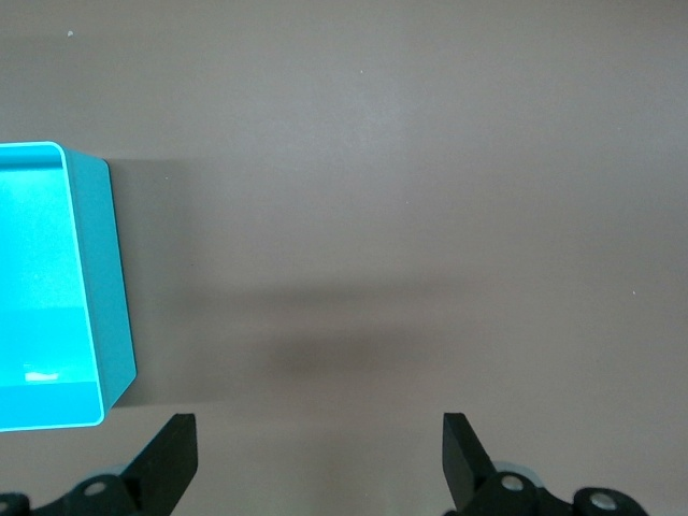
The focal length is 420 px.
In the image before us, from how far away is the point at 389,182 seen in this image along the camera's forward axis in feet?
1.78

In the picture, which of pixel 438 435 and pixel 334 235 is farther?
pixel 438 435

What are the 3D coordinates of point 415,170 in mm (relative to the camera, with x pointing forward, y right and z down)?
(541, 89, -120)

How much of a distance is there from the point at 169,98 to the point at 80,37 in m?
0.12

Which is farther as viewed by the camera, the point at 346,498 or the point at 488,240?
the point at 346,498

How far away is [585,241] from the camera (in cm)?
56.3

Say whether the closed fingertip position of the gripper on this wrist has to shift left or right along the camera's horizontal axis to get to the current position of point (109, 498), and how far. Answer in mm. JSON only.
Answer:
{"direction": "left", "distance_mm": 47}

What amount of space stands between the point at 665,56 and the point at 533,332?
0.39 m

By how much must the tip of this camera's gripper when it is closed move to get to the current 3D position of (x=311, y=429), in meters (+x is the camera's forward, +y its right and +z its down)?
(0.437, -0.042, 0.179)

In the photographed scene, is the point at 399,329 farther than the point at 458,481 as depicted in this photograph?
Yes

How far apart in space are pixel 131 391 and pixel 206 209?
28.3 cm

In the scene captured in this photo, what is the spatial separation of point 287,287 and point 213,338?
12.6cm

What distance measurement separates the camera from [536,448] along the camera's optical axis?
2.022ft

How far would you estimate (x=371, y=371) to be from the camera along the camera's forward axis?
588 millimetres

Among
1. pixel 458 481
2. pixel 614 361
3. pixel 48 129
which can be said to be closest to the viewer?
pixel 458 481

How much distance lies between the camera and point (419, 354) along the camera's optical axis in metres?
0.58

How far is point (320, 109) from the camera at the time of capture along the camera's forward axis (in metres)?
0.53

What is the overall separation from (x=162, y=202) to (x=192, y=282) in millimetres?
111

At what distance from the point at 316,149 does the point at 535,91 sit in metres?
0.29

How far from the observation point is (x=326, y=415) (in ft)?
1.96

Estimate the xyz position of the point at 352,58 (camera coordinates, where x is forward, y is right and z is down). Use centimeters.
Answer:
(51.5, 0.6, -25.4)

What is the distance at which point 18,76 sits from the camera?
51.0 cm

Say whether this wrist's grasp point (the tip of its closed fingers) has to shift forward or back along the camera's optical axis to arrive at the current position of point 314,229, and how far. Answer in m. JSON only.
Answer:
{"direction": "forward", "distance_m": 0.387}

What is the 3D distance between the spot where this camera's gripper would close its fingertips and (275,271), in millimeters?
408

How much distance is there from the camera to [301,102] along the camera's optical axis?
1.716 ft

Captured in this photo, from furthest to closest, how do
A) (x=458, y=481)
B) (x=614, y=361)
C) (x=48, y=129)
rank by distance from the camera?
(x=614, y=361) > (x=48, y=129) > (x=458, y=481)

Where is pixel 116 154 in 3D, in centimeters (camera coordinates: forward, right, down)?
(52.8, -29.5, -13.9)
